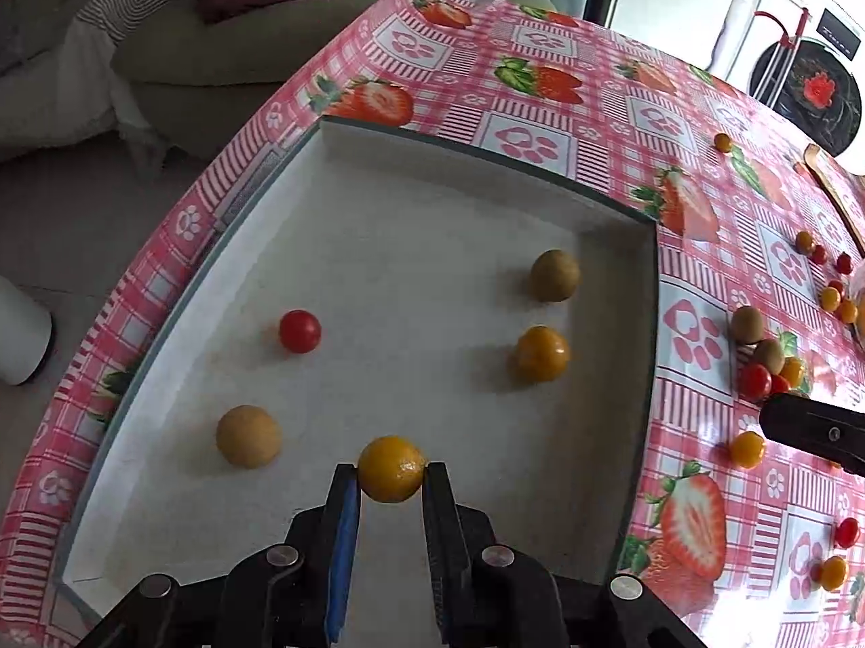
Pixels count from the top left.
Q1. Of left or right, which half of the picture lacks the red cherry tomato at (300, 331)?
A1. right

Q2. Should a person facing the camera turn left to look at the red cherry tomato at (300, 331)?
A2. no

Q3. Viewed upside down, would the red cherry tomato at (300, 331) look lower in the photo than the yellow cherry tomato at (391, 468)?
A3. yes

